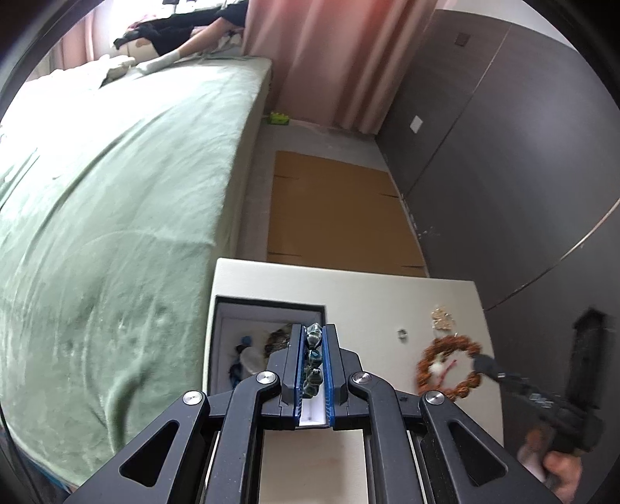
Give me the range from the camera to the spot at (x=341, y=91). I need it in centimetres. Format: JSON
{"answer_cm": 110.6}
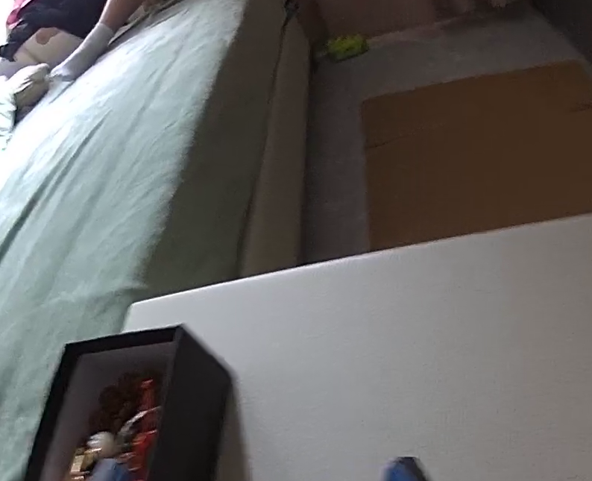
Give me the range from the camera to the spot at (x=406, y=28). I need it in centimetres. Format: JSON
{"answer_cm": 141.8}
